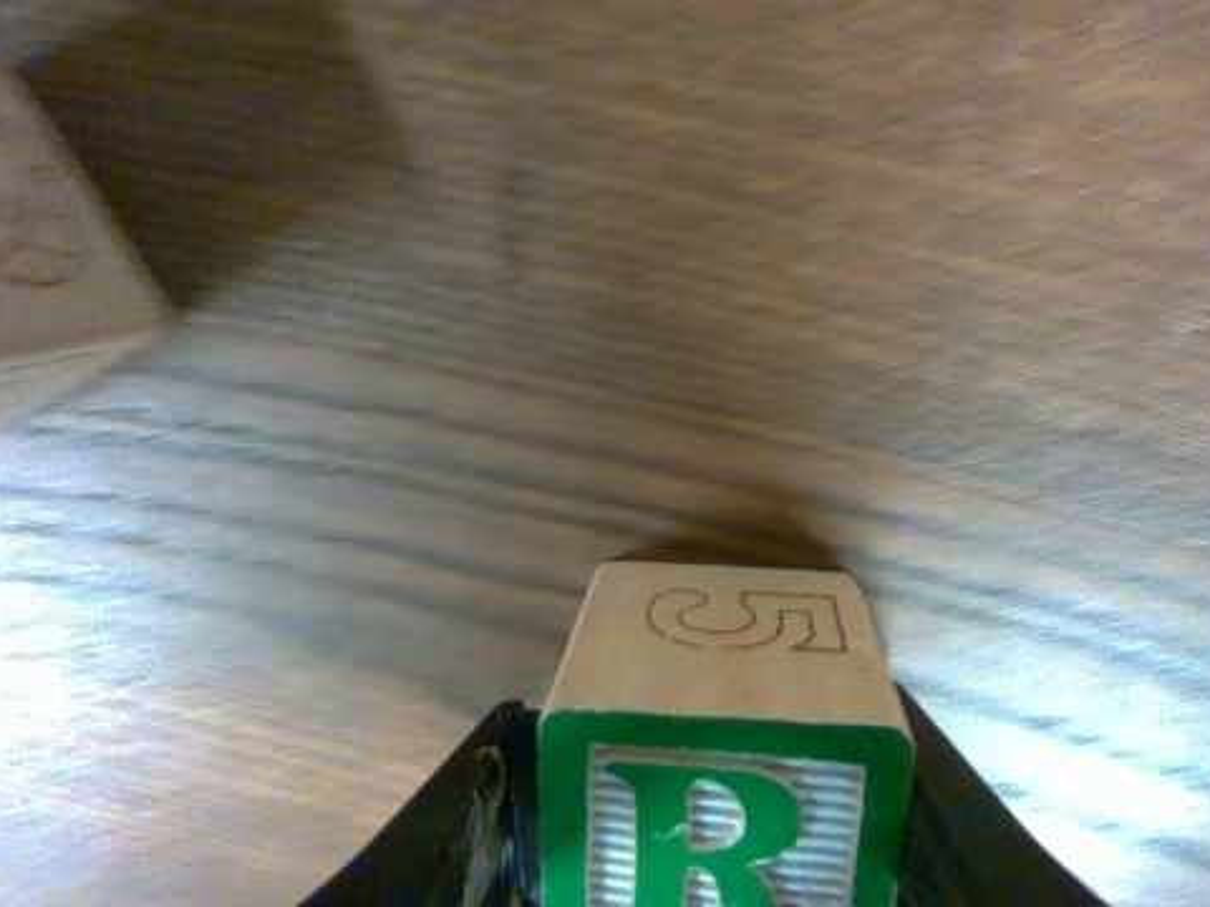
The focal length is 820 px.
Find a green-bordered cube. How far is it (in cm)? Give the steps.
Location: (722, 719)
Opposite edges: (540, 734), (908, 734)
Size in the image = 908 - 540 = 368 px
True size ≈ 3.2 cm
Depth = focal length × true size / size in the image = 820 × 3.2 / 368 = 7.1 cm
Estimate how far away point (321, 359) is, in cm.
9.2
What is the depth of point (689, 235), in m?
0.087
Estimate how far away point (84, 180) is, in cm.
8.6
